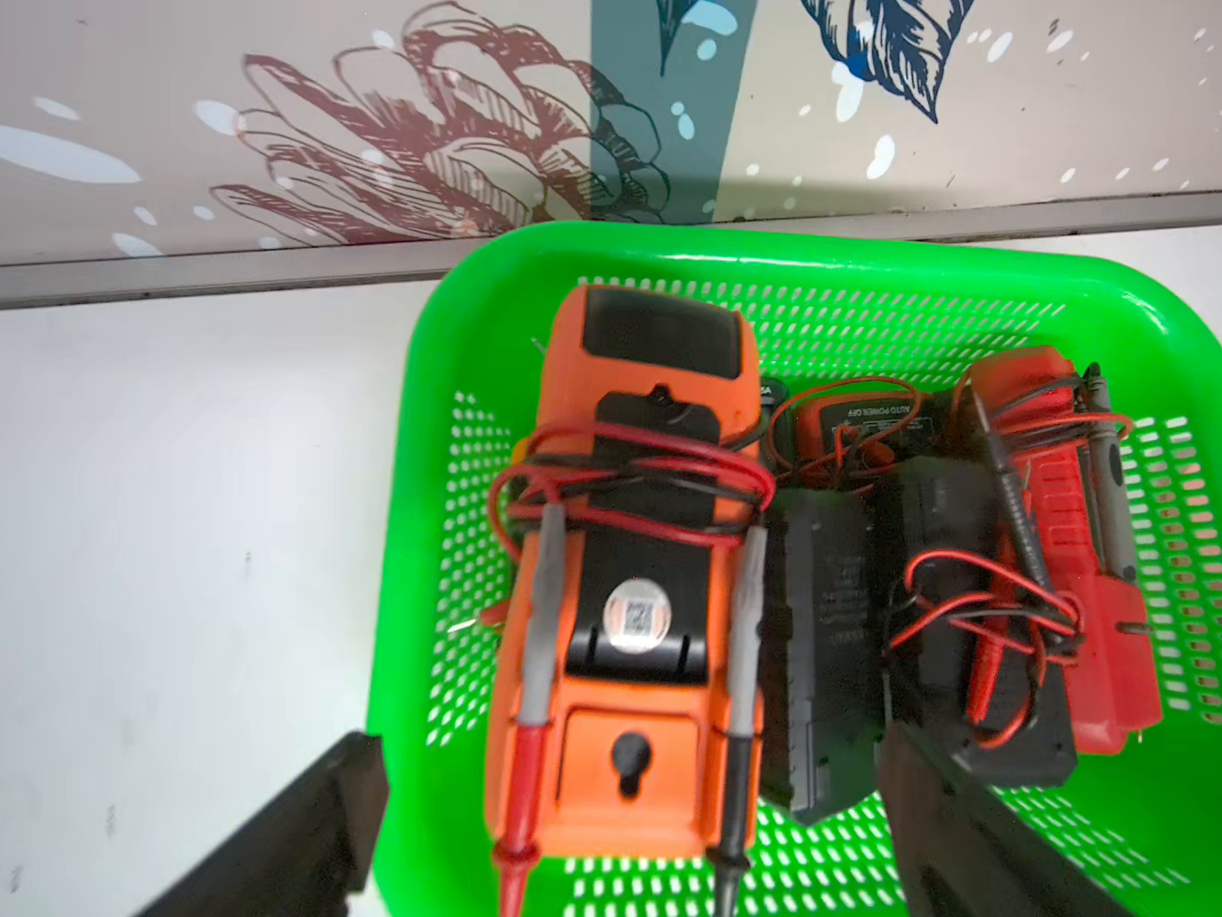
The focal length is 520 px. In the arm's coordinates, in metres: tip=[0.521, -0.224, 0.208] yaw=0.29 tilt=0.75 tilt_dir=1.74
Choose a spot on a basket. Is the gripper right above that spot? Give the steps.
Basket: at (1203, 822)
Going straight down, the gripper lands at: (611, 699)
Error right in the picture: about 0.259 m
Error up in the picture: about -0.058 m
Picture right, in the arm's axes = (cos(yaw), sin(yaw)) = (cos(0.29), sin(0.29)) = (0.958, 0.286)
Picture up, in the arm's axes = (-sin(yaw), cos(yaw)) = (-0.286, 0.958)
Move = error right * picture right + error up * picture up = 0.259 * (0.958, 0.286) + (-0.058) * (-0.286, 0.958) = (0.265, 0.019) m
New position = tip + move = (0.521, -0.224) + (0.265, 0.019) = (0.786, -0.205) m
Distance to move = sqrt(0.265^2 + 0.019^2) = 0.266 m
Lined up (within 0.02 m)? 0.266 >= 0.02, so no
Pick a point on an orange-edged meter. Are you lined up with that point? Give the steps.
Orange-edged meter: at (624, 722)
Going straight down, the gripper lands at: (611, 699)
Error right in the picture: about 0.004 m
Error up in the picture: about -0.005 m
Picture right, in the arm's axes = (cos(yaw), sin(yaw)) = (cos(0.29), sin(0.29)) = (0.958, 0.286)
Picture up, in the arm's axes = (-sin(yaw), cos(yaw)) = (-0.286, 0.958)
Move = error right * picture right + error up * picture up = 0.004 * (0.958, 0.286) + (-0.005) * (-0.286, 0.958) = (0.005, -0.004) m
New position = tip + move = (0.521, -0.224) + (0.005, -0.004) = (0.526, -0.228) m
Distance to move = sqrt(0.005^2 + (-0.004)^2) = 0.006 m
Lined up (within 0.02 m)? 0.006 < 0.02, so yes
